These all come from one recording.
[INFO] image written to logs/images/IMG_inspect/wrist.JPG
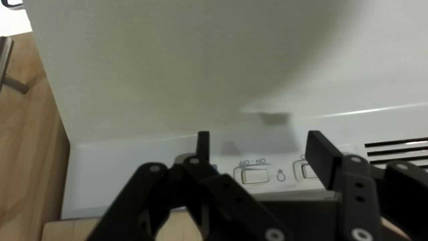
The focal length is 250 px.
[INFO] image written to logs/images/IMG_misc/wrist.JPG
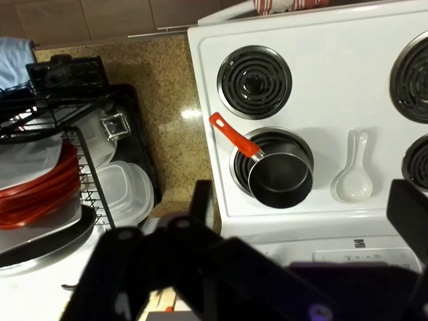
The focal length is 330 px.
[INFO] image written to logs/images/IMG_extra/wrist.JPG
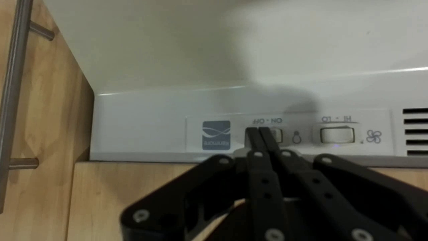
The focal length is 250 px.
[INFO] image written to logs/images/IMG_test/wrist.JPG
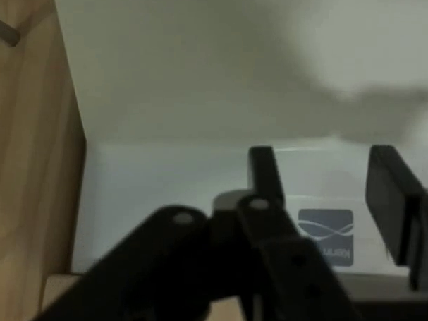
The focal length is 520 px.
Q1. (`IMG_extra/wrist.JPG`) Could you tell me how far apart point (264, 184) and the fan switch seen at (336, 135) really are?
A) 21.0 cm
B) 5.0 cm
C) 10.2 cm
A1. C

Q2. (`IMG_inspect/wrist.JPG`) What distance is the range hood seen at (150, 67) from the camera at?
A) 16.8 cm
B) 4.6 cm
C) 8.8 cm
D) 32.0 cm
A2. A

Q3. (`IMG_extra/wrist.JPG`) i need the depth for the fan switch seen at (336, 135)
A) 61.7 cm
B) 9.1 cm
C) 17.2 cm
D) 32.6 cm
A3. C

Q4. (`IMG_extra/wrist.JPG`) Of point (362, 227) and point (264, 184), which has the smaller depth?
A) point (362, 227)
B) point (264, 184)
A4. A

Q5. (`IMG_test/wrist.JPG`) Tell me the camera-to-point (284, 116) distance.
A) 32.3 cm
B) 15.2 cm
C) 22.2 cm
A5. C

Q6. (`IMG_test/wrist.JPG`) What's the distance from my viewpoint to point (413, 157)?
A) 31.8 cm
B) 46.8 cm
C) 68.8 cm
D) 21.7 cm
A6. D

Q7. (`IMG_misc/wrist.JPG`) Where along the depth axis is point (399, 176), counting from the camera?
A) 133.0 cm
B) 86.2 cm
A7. B

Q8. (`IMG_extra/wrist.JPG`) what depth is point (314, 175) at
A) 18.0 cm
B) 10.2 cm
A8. B

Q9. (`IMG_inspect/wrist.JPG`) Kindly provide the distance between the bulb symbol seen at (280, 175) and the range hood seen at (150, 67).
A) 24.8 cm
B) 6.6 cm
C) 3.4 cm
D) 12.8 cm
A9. D

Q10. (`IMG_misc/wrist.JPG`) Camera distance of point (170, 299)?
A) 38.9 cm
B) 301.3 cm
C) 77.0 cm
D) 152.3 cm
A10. C

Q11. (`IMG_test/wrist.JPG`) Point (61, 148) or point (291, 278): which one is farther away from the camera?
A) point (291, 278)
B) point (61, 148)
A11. B

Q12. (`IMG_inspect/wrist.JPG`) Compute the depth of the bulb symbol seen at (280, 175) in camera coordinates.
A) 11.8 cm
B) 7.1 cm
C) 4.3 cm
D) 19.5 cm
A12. D

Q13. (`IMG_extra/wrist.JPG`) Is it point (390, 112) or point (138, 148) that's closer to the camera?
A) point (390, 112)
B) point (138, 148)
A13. A

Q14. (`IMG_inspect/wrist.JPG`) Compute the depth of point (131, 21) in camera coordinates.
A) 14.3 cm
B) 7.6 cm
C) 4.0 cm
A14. A

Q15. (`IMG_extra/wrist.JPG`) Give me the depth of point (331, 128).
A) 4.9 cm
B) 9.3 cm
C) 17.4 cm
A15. C

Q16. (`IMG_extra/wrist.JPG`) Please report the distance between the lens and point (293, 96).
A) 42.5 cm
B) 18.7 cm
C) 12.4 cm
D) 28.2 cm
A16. B

